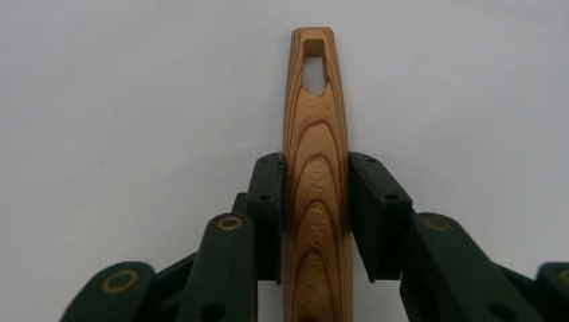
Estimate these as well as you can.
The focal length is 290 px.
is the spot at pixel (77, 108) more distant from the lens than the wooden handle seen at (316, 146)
yes
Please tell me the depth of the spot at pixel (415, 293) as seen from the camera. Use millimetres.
Depth: 67 millimetres.
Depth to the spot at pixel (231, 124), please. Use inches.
Looks like 4.5 inches.
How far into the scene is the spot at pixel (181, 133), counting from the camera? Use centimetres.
11.5 centimetres from the camera.
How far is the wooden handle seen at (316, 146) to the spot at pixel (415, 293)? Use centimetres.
4.6 centimetres or so.
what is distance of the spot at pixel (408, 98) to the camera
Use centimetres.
Looks like 11.5 centimetres.
